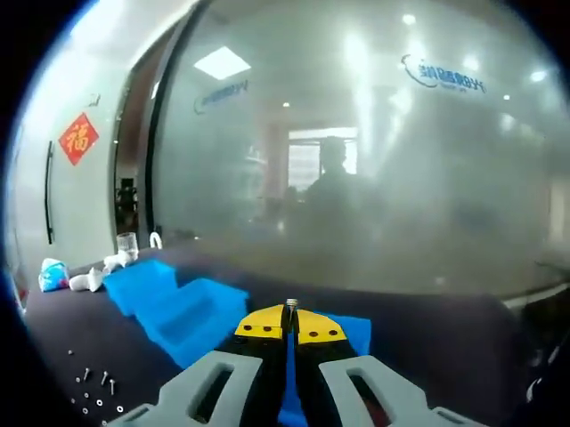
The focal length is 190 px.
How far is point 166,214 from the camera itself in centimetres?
64.9

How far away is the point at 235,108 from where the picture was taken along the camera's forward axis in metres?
0.45

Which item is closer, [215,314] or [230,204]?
[215,314]

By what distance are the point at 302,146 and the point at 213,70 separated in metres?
0.48

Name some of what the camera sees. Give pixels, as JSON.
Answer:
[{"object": "small screw", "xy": [290, 304]}]

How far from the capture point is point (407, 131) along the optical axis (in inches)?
12.24

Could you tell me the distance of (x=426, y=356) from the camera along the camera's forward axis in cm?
16.6

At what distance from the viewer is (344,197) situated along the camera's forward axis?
387mm

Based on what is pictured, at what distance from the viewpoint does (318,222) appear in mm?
418

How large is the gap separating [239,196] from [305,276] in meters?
0.27

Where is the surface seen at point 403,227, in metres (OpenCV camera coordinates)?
(0.224, 0.017, 0.349)

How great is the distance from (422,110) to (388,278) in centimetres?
38.4

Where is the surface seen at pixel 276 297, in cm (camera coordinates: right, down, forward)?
(-3.9, 16.3, 36.8)

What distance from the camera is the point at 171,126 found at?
1.902ft

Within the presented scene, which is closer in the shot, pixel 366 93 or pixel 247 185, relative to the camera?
pixel 366 93

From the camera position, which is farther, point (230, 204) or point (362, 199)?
point (230, 204)

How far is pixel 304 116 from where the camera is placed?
1.273ft

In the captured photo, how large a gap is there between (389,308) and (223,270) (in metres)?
0.42
